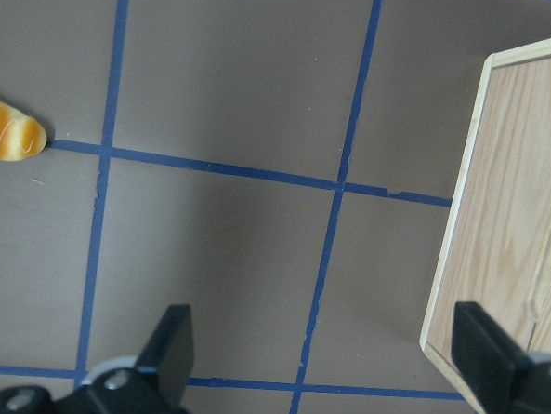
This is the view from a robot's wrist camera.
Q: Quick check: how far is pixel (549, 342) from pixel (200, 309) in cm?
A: 32.6 centimeters
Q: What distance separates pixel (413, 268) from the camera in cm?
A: 49.5 centimeters
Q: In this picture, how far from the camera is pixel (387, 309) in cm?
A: 50.0 centimeters
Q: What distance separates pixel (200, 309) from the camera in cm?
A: 47.2 centimeters
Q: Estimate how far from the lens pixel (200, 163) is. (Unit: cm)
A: 44.3 centimeters
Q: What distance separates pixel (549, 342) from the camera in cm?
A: 32.2 centimeters
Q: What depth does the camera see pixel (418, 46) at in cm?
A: 44.8 centimeters
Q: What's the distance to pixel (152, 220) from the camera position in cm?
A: 44.8 centimeters
